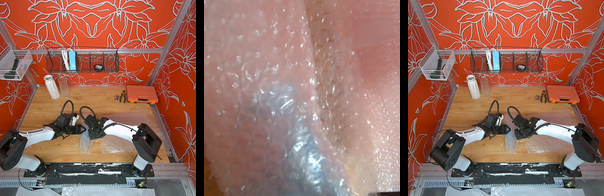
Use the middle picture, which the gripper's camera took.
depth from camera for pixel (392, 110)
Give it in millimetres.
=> The camera is 293 mm from pixel (392, 110).
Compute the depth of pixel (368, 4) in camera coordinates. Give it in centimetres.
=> It's roughly 27.7 cm from the lens.
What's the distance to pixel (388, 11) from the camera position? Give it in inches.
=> 12.7 in.
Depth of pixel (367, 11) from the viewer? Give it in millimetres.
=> Around 270 mm.
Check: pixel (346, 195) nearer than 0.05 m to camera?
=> no
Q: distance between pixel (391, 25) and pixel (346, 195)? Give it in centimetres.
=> Best guess: 30.1 cm.
